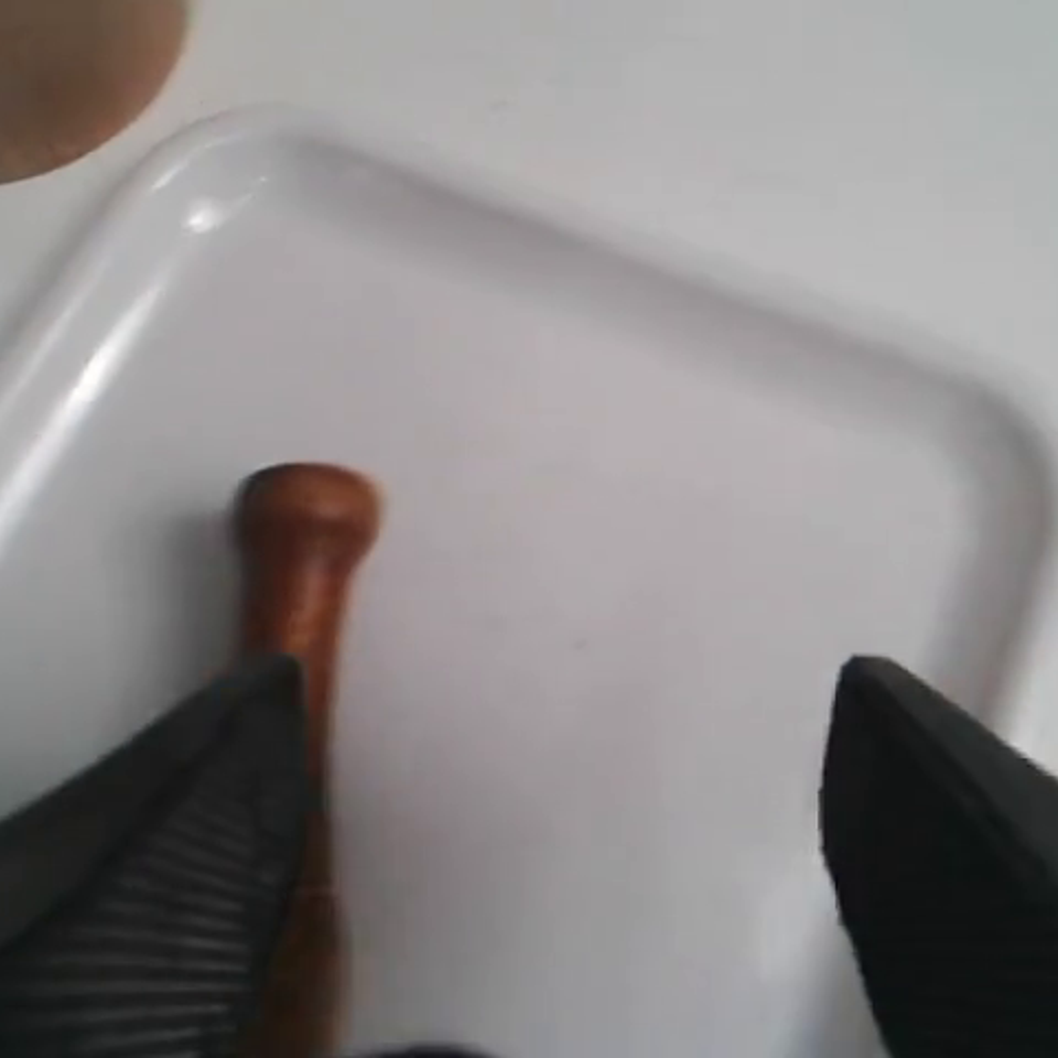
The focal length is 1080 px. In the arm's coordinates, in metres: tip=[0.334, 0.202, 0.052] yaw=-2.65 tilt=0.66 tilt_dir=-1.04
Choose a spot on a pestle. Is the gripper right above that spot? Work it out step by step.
Pestle: at (307, 554)
Spot straight below the gripper: (563, 804)
Error right in the image ≈ -0.043 m
Error up in the image ≈ 0.039 m
Image right, in the arm's axes = (cos(yaw), sin(yaw)) = (cos(-2.65), sin(-2.65)) = (-0.882, -0.472)
Image up, in the arm's axes = (-sin(yaw), cos(yaw)) = (0.472, -0.882)
Move = error right × image right + error up × image up = -0.043 × (-0.882, -0.472) + 0.039 × (0.472, -0.882) = (0.056, -0.014) m
New position = tip + move = (0.334, 0.202) + (0.056, -0.014) = (0.390, 0.188) m
Distance to move = √(0.056² + (-0.014)²) = 0.058 m
Lined up (within 0.02 m)? 0.058 ≥ 0.02, so no
